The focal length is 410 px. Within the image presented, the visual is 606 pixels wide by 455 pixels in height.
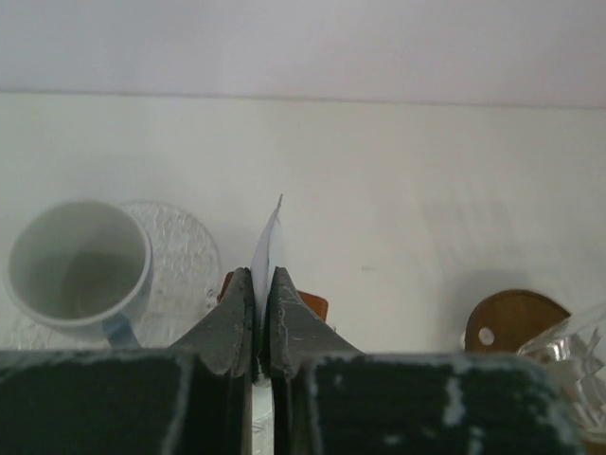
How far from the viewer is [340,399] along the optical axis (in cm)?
3.2

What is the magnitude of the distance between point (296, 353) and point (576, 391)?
22.9 cm

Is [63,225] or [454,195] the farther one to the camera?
[454,195]

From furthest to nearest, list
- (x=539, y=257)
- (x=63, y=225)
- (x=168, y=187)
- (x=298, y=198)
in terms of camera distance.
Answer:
(x=539, y=257), (x=298, y=198), (x=168, y=187), (x=63, y=225)

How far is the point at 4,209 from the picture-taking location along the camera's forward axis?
28.0cm

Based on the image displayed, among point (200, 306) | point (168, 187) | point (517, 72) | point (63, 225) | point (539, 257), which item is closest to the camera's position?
point (63, 225)

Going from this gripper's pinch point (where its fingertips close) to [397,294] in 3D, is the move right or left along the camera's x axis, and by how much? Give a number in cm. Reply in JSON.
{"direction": "right", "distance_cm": 8.8}

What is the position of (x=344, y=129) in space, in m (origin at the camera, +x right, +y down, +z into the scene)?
(0.038, -0.093, 0.394)

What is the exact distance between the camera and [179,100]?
0.364 metres

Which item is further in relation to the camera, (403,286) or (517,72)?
(517,72)

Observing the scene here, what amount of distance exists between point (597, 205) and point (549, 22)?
182 millimetres

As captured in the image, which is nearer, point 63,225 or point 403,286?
point 63,225

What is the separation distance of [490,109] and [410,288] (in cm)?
24.3

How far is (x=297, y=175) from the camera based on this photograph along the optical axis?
35.6 centimetres

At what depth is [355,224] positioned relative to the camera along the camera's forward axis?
348mm

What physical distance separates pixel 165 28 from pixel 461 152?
29.5 cm

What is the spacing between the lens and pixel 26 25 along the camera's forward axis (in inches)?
11.00

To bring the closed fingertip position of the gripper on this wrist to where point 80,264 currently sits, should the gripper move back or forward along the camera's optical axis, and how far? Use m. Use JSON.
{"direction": "forward", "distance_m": 0.089}

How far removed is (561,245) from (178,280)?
0.341 meters

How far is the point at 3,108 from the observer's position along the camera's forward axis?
0.317 metres

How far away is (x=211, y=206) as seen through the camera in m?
0.323

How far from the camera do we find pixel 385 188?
1.221 feet

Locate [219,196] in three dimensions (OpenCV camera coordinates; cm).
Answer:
(-6.9, -2.5, 32.9)

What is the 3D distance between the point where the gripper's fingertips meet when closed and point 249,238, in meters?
0.172

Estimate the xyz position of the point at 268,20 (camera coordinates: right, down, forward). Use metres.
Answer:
(-0.027, -0.161, 0.314)

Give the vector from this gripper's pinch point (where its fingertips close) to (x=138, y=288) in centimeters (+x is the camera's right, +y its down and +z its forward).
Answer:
(-6.5, 1.1, 4.1)

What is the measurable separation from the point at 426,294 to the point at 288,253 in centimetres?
11.5
